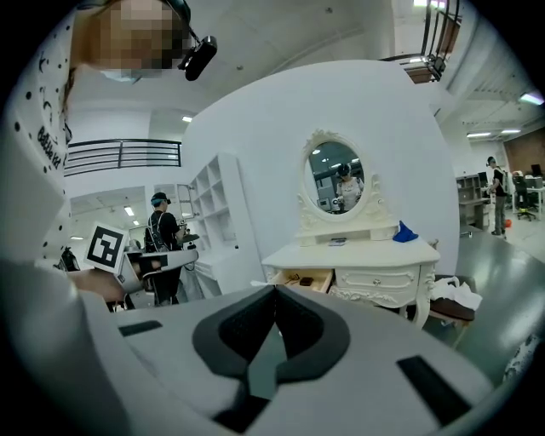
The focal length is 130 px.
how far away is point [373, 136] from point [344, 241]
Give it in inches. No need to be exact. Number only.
30
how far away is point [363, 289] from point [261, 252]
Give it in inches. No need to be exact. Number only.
46
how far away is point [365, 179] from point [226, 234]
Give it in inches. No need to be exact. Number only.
72
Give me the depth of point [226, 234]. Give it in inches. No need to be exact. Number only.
74
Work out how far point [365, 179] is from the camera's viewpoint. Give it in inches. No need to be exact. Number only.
29
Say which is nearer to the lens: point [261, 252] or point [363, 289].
point [363, 289]
